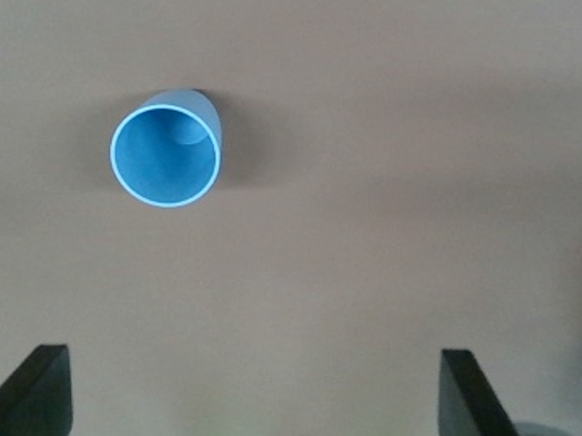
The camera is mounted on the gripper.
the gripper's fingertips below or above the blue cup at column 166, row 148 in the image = below
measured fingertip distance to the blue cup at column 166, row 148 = 0.39 m
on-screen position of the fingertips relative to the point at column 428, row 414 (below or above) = above
